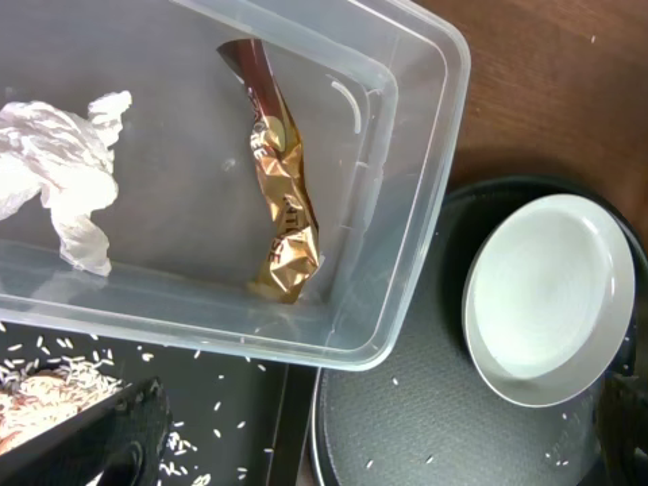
For the white tissue at (41, 153), give the up-or-down offset from the gripper's boresight in the wrist image.
1.9cm up
Would the hand remain short of the pale round plate at (548, 297) following a 40cm forward move along its axis?
no
Give the lateral move that would center the gripper on the pale round plate at (548, 297).
14.9cm to the right
Distance between end-effector fingertips and the gold-brown wrapper at (290, 265)?
19.3cm
How far should you strafe to line up with the white tissue at (41, 153)?
16.6cm to the left
